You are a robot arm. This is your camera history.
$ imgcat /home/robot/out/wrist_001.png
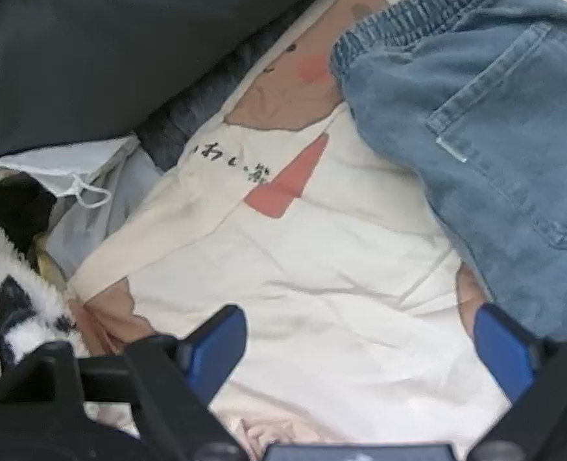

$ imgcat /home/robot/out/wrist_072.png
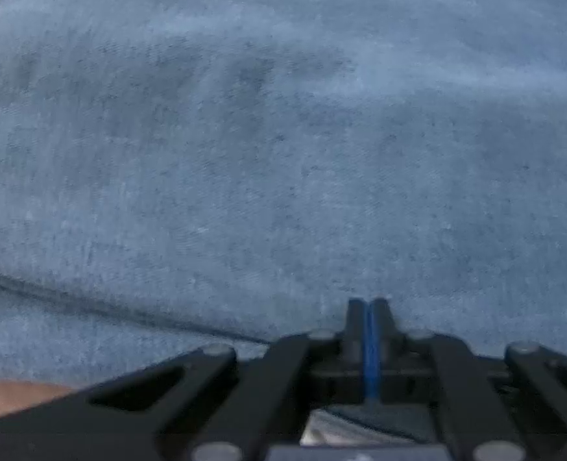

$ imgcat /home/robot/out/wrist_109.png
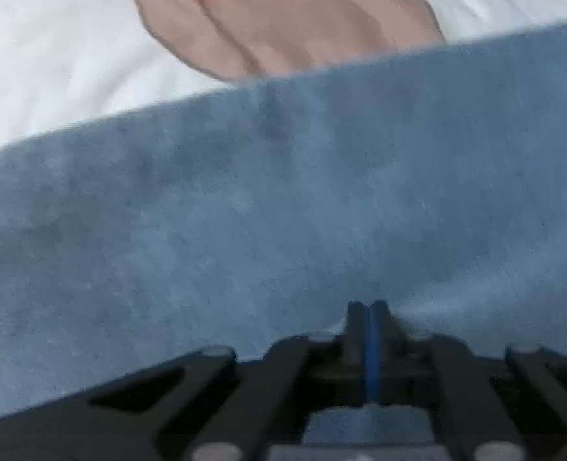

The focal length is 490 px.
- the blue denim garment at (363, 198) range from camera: 0.181 meters
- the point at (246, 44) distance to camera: 0.231 meters
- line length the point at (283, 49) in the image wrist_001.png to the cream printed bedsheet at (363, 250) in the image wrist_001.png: 0.217 meters
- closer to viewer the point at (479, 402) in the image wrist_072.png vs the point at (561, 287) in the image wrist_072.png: the point at (479, 402) in the image wrist_072.png
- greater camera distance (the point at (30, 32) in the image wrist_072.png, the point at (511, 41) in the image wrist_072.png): the point at (511, 41) in the image wrist_072.png
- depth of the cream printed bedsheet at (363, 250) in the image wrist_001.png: 0.370 meters
